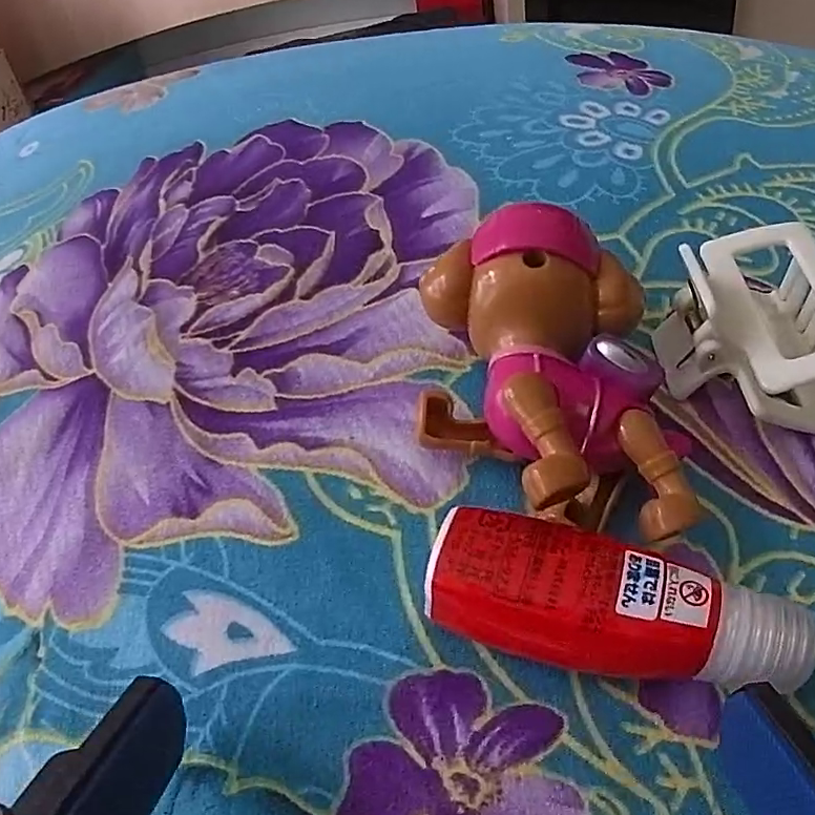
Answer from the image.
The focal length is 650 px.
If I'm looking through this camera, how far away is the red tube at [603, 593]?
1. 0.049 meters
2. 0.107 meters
2. 0.107 meters
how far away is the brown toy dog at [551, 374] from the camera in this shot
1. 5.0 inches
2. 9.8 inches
1. 5.0 inches
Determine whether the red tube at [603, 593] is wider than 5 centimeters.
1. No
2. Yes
1. No
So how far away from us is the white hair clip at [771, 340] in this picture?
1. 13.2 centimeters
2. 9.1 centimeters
1. 13.2 centimeters
